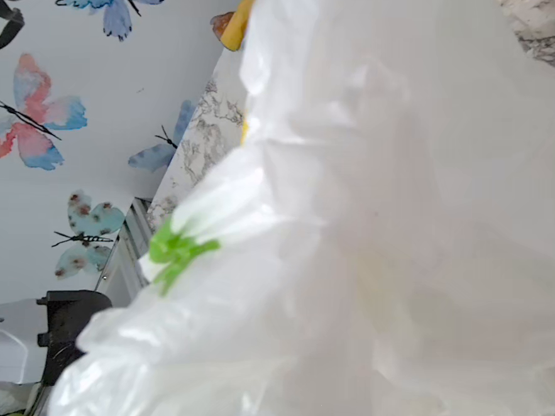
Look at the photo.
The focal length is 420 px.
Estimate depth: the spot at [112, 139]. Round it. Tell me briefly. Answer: About 28 inches from the camera.
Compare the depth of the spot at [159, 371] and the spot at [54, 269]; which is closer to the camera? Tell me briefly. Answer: Should be the spot at [159, 371].
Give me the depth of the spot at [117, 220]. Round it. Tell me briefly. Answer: It's 31 inches away.
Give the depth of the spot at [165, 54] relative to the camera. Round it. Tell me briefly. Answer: Close to 27 inches.
